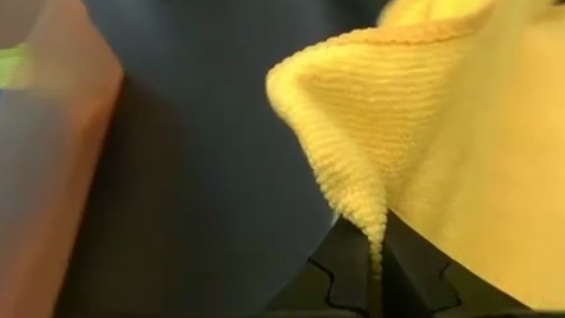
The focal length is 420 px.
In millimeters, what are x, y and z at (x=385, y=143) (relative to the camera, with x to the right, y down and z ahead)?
(31, -5, 122)

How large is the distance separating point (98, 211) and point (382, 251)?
7.93 inches

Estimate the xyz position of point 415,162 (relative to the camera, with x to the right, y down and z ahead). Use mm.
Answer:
(43, 1, 130)

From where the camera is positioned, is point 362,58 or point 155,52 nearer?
point 362,58

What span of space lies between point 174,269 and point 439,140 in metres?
0.14

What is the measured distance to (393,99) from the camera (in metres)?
0.12

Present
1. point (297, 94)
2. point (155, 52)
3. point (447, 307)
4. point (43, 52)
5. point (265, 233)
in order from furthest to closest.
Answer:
point (155, 52)
point (43, 52)
point (265, 233)
point (297, 94)
point (447, 307)

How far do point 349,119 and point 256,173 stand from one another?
0.11 meters

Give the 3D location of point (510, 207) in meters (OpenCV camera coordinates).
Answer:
(0.085, 0.018, 0.146)

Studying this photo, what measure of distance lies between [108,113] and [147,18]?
0.10 metres

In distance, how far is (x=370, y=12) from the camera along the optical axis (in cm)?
25.1

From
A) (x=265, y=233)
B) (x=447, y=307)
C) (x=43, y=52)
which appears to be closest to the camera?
(x=447, y=307)

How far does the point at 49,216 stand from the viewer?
22.1 cm

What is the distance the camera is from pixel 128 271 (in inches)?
8.39

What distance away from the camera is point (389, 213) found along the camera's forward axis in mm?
101

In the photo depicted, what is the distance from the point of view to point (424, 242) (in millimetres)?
80

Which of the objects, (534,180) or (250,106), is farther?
(250,106)

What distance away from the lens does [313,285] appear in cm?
6.6

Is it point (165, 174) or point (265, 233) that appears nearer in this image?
point (265, 233)

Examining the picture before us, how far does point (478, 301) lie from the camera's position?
2.27 inches

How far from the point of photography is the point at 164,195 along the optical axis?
0.23 metres

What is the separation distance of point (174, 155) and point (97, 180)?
0.05 meters

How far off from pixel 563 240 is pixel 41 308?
8.87 inches
